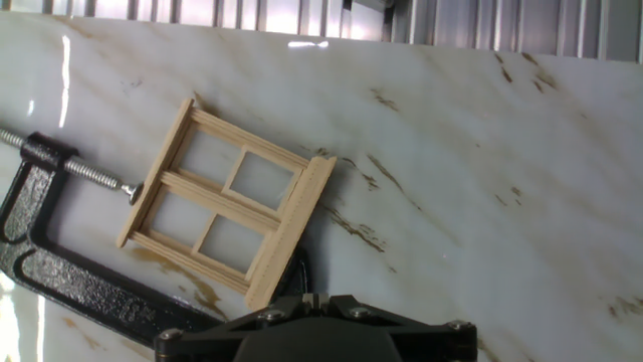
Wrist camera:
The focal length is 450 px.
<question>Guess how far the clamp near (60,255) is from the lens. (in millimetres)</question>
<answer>Approx. 412 millimetres.</answer>
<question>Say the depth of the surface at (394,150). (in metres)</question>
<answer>Approx. 0.428 metres.</answer>
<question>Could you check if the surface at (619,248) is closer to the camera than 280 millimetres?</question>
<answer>No.</answer>
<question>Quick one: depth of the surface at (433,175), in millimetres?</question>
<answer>Approx. 427 millimetres.</answer>
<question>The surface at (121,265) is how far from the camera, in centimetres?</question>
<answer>Approx. 42.6 centimetres.</answer>
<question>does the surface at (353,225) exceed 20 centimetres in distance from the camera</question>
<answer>Yes.</answer>
